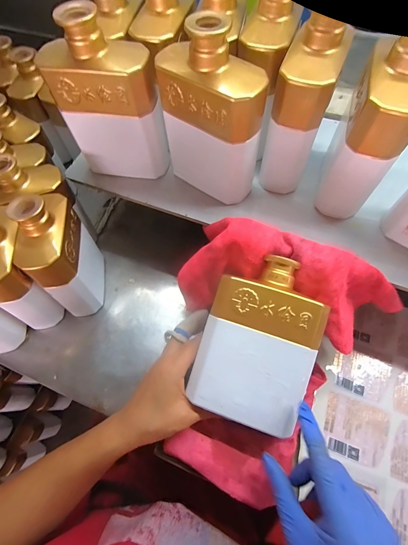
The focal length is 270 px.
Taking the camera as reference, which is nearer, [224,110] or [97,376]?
[224,110]

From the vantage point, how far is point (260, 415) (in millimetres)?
254

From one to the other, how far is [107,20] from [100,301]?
338 millimetres

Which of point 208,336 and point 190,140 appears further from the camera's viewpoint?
point 190,140

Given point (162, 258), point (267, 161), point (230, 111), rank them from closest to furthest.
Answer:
1. point (230, 111)
2. point (267, 161)
3. point (162, 258)

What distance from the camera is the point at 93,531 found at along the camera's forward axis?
26.1 centimetres

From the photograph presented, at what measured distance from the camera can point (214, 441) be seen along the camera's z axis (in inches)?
11.12

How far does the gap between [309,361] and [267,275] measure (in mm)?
92

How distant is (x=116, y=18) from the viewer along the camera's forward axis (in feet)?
0.98

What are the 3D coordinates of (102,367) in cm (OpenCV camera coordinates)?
(-13.7, 12.9, 36.2)

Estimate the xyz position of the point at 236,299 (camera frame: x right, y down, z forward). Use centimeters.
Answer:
(3.2, 2.7, 26.5)

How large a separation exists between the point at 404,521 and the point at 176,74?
51.1 centimetres

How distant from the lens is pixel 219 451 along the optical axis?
0.909 feet

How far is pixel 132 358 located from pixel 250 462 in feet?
0.62

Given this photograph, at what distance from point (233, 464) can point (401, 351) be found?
28.0 cm

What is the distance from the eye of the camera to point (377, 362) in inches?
14.48

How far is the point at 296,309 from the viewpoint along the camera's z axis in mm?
255

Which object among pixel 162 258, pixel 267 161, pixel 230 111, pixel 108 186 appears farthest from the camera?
pixel 162 258

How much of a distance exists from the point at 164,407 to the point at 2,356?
0.891 ft

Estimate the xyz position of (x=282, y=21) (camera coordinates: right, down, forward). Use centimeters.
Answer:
(7.9, -25.4, 27.8)

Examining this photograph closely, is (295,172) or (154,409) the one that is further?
(295,172)

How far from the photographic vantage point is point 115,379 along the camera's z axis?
0.35 meters

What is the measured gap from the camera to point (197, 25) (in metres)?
0.22
